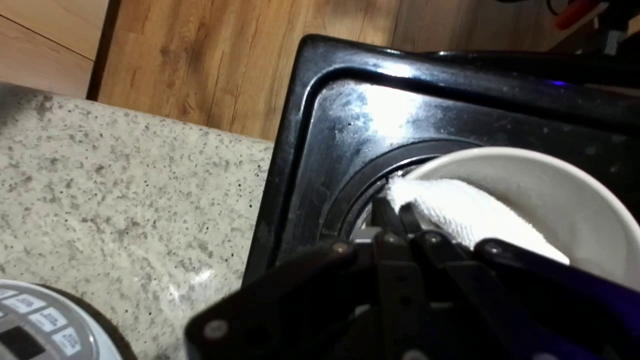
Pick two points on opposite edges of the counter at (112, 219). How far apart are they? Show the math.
Real span ≈ 18.3 cm
Edges: (93, 305), (137, 112)
Span in the image = √((137 − 93)² + (305 − 112)²) = 198 px
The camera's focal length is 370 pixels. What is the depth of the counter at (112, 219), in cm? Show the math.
Depth = focal length × real span / span in the image = 370 × 18.3 / 198 = 34.2 cm
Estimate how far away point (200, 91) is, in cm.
127.4
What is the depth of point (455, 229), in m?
0.166
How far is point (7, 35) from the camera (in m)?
0.975
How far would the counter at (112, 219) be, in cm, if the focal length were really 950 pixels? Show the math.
Depth = focal length × real span / span in the image = 950 × 18.3 / 198 = 87.8 cm
